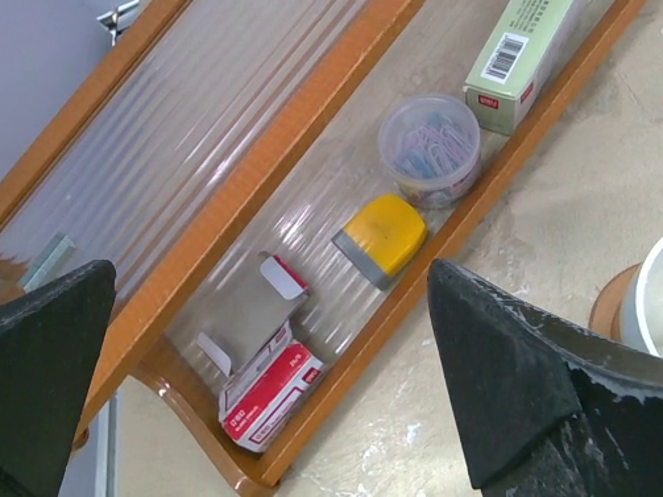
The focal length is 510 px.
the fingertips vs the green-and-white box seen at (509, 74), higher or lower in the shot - Lower
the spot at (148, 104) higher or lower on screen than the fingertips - Higher
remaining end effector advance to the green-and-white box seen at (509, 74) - 17 centimetres
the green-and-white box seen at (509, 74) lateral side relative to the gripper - Right
